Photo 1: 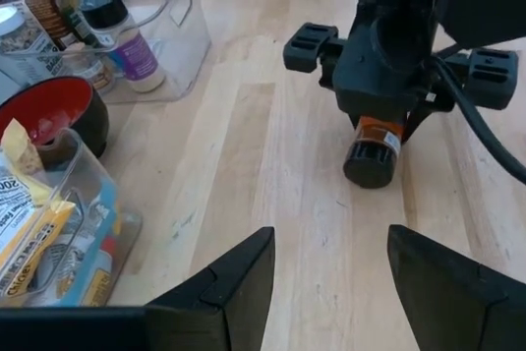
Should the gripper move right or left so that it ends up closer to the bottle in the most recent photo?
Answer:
right
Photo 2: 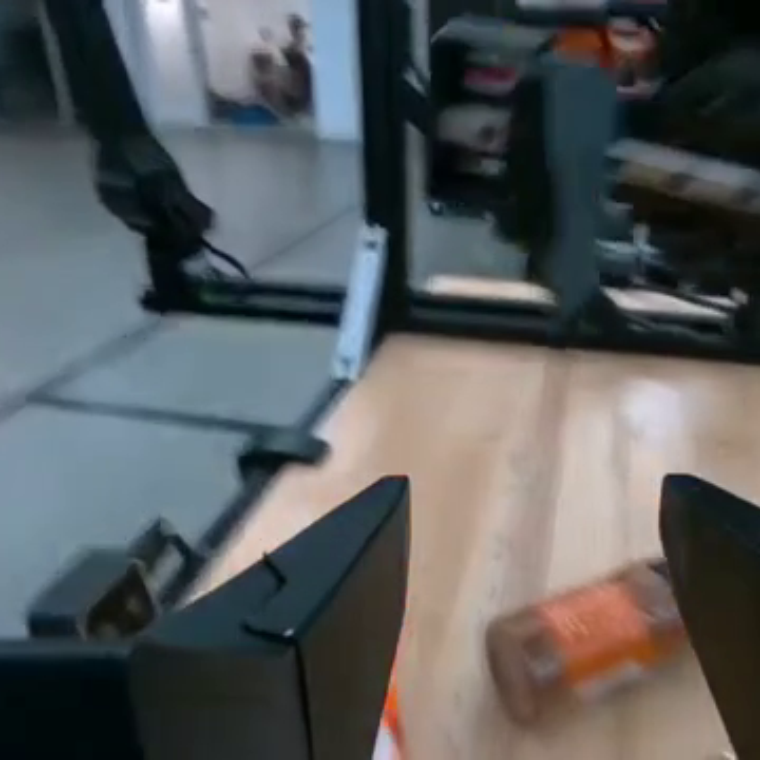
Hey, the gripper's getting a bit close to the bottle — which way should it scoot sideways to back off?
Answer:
left
